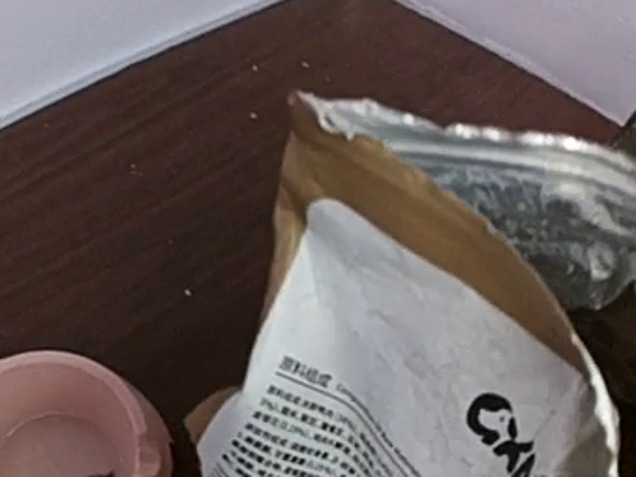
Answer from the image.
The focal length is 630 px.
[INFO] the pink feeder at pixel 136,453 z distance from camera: 35 cm
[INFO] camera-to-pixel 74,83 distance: 65 cm
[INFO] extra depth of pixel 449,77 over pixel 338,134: 55 cm
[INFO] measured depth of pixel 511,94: 71 cm
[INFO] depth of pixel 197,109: 63 cm
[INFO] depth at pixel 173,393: 43 cm
